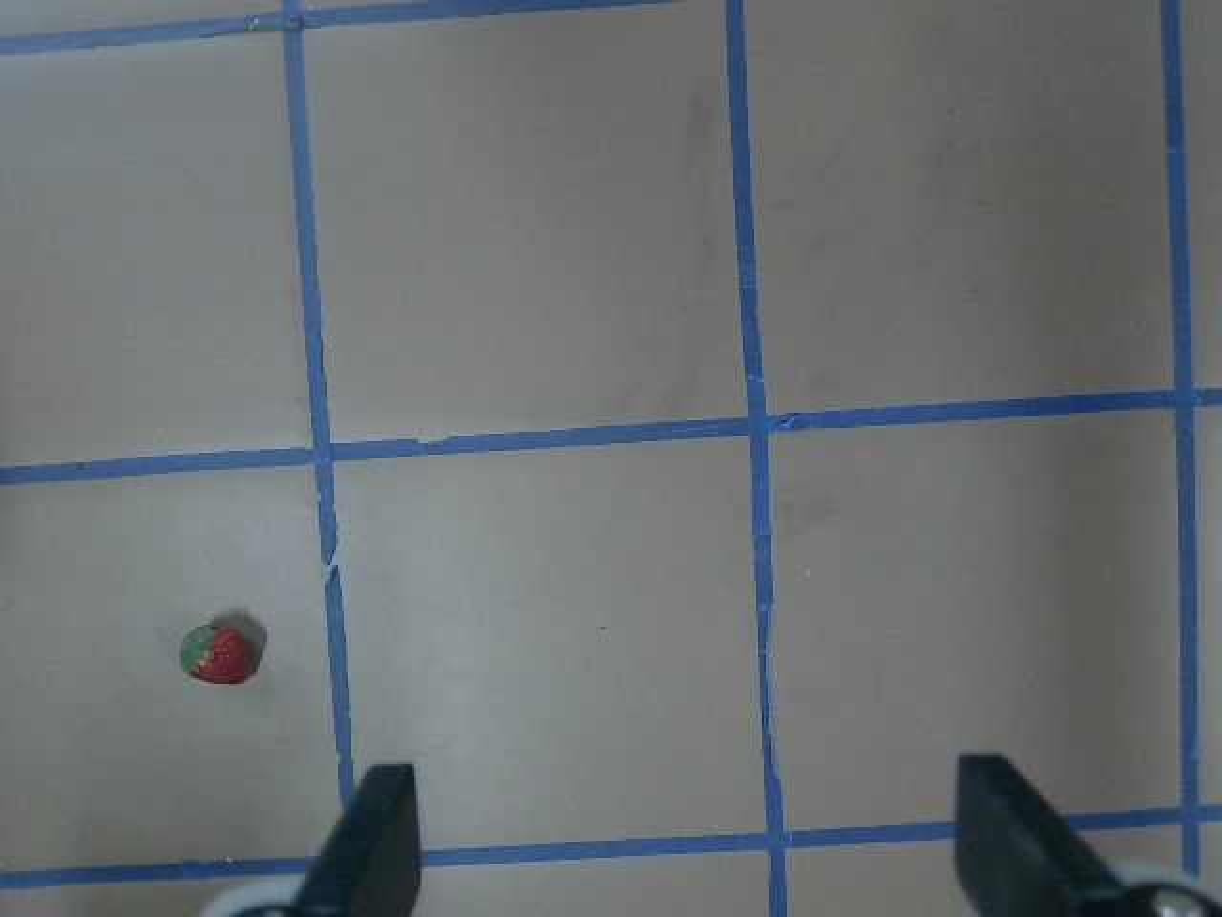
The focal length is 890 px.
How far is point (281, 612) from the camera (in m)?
0.499
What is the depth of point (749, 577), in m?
0.494
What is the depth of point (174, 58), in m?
0.482
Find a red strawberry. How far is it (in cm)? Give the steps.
Location: (218, 658)
Opposite edges: (217, 625), (217, 682)
Size in the image = 682 - 625 = 57 px
Physical size ~ 3.0 cm
Distance = focal length * physical size / size in the image = 890 * 3.0 / 57 = 46.8 cm
